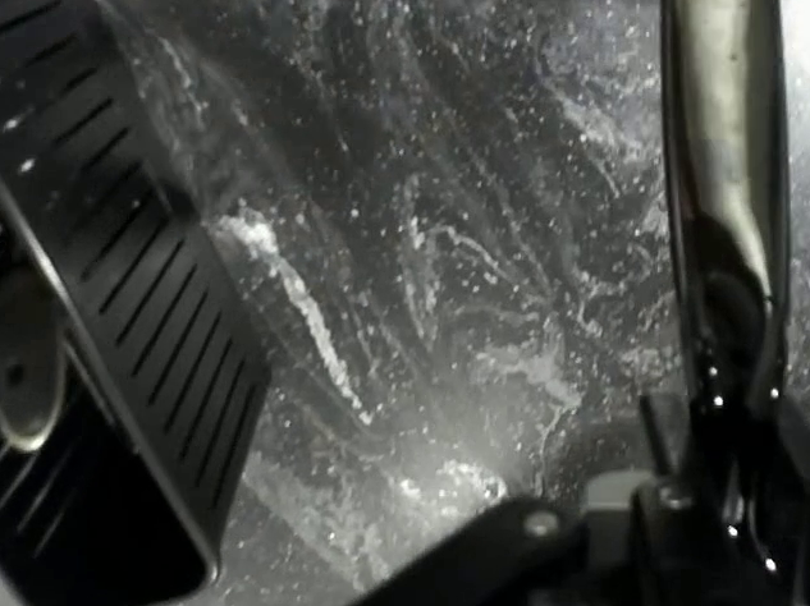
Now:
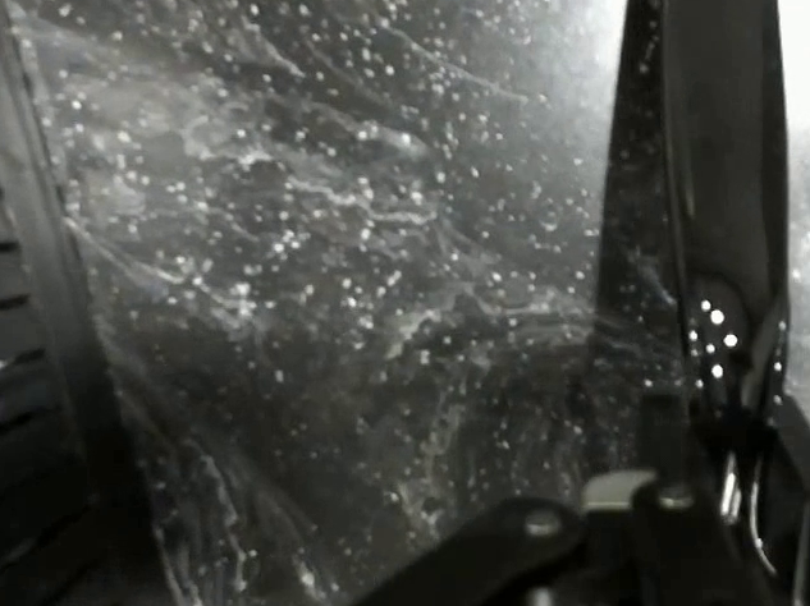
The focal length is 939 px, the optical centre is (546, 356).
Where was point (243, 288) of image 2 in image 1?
out of view
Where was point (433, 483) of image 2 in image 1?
[317, 53]
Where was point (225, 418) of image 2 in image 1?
[171, 13]
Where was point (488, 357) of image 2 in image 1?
out of view
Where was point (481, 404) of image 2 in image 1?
out of view
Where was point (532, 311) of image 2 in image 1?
out of view
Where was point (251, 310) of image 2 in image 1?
out of view
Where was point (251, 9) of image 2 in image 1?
out of view
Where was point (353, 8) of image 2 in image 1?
out of view
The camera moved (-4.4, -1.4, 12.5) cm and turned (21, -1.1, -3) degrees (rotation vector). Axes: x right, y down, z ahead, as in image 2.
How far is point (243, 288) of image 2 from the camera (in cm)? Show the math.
In image 1: out of view, so can't triangulate
Depth by eye ~ 20.2 cm
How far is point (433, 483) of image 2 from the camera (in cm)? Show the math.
In image 1: (317, 53)
Lens distortion: small
Corrected for the turn = (317, 53) rotated by (-21, 1.1, 3) degrees = (353, 397)
Shift in y = 397 - 483 = -86 px
Pixels from centre = 397 - 356 = 41 px
Depth = (focal length * move down - pixels from centre * move ahead) / shift = (939 * (-1.4) - 41 * 12.5) / (-86) = (-1314.6 - 512.5) / (-86) = -1827.1 / (-86) = 21.2 cm
